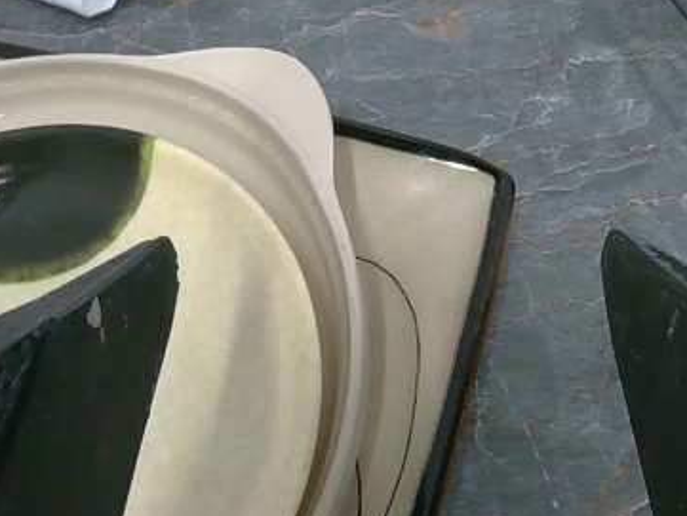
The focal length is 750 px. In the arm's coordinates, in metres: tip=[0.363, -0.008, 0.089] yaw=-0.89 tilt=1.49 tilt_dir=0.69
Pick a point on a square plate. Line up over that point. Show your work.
Square plate: at (436, 256)
Spot straight below the gripper: (400, 360)
Error right in the image ~ 0.010 m
Error up in the image ~ 0.030 m
Image right, in the arm's axes = (cos(yaw), sin(yaw)) = (cos(-0.89), sin(-0.89)) = (0.629, -0.777)
Image up, in the arm's axes = (-sin(yaw), cos(yaw)) = (0.777, 0.629)
Move = error right * image right + error up * image up = 0.010 * (0.629, -0.777) + 0.030 * (0.777, 0.629) = (0.030, 0.011) m
New position = tip + move = (0.363, -0.008) + (0.030, 0.011) = (0.393, 0.003) m
Distance to move = sqrt(0.030**2 + 0.011**2) = 0.032 m
Lined up before the move (within 0.02 m)? 0.032 >= 0.02, so no
